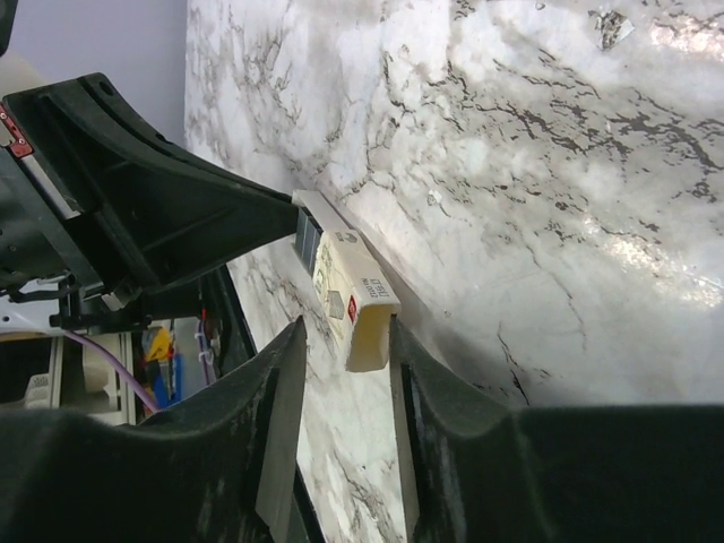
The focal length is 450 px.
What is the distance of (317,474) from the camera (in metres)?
0.262

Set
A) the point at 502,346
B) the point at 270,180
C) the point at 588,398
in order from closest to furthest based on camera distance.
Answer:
the point at 588,398 → the point at 502,346 → the point at 270,180

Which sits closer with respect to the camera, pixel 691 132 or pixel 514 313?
pixel 691 132

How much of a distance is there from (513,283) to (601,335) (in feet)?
0.091

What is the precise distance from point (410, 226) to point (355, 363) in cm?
5.5

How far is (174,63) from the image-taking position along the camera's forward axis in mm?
615

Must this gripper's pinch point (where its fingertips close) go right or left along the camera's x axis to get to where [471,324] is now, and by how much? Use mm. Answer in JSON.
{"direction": "right", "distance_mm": 39}

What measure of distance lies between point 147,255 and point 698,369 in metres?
0.213

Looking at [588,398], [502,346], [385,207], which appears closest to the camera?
[588,398]

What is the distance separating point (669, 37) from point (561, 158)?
0.030 metres

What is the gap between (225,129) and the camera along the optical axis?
0.415 m

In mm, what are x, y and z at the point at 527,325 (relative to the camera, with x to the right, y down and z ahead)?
(43, 14, 117)

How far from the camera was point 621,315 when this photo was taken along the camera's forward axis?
0.311ft

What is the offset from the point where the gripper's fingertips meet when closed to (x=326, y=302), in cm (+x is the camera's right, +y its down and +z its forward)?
(-1.0, -0.8, 3.7)

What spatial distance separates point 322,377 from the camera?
24.3cm

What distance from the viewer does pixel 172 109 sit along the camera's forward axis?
2.128 feet

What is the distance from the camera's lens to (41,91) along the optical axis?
177 mm

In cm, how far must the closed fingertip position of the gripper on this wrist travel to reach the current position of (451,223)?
5.0

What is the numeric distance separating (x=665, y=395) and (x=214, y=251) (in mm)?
201

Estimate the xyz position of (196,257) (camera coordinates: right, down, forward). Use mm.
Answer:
(-87, -9, 228)

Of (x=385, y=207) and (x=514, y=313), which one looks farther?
(x=385, y=207)

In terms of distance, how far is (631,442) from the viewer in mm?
33

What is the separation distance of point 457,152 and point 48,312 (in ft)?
1.452

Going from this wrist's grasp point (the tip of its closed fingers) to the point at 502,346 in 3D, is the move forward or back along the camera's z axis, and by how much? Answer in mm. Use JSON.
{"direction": "back", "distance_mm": 23}

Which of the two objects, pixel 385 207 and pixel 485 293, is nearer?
pixel 485 293

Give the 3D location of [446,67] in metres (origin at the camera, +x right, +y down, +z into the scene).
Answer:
(0.026, -0.065, 0.139)

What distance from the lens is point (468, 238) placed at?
5.32 inches
